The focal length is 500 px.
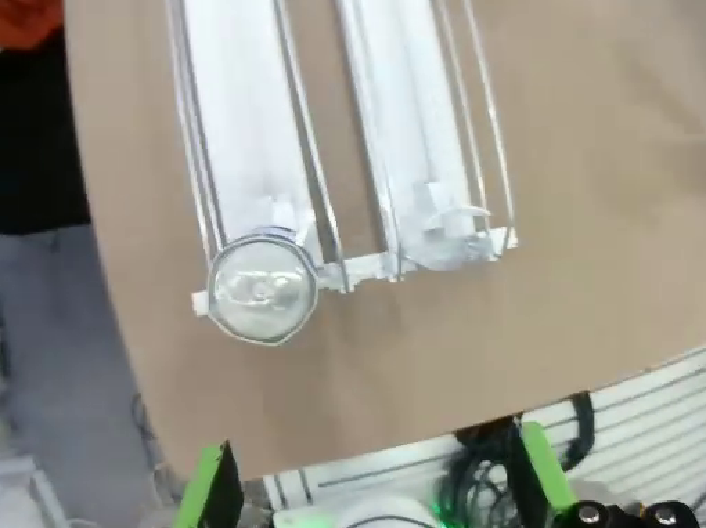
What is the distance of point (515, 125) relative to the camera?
370mm

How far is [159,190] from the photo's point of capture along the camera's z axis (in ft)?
1.145

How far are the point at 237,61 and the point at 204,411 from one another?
10.55 inches

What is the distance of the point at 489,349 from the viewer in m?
0.388

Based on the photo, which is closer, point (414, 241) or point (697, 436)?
point (414, 241)

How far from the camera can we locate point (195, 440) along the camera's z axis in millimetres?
373

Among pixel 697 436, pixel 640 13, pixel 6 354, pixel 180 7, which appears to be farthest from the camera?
pixel 6 354

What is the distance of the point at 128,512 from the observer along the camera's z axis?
1.293 m

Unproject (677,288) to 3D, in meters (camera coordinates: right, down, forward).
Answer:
(0.304, 0.017, 0.401)

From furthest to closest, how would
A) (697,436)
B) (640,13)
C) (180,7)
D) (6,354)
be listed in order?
(6,354) > (697,436) > (640,13) > (180,7)

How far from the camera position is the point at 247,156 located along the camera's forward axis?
1.140 ft

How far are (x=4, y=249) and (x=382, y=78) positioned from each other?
1314 mm

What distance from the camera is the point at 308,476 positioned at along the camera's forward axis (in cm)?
53.4

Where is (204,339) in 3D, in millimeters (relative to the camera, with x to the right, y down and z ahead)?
(-113, 56, 365)

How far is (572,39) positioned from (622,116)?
7.9cm

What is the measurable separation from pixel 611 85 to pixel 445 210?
0.210m

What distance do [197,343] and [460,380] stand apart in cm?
21.0

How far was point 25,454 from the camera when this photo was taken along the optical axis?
49.01 inches

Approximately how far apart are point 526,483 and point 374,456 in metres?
0.447

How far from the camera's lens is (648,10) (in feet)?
1.213

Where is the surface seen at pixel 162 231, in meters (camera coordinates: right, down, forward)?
(-0.141, -0.026, 0.352)

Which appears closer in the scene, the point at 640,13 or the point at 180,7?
the point at 180,7
